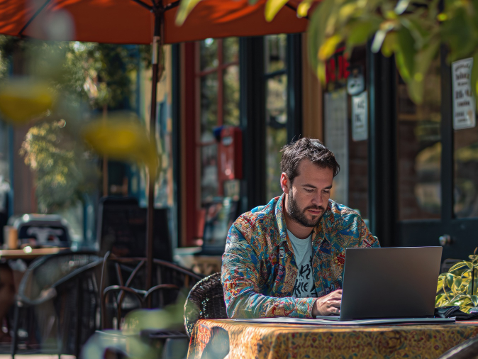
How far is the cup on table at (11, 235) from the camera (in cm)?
864.8
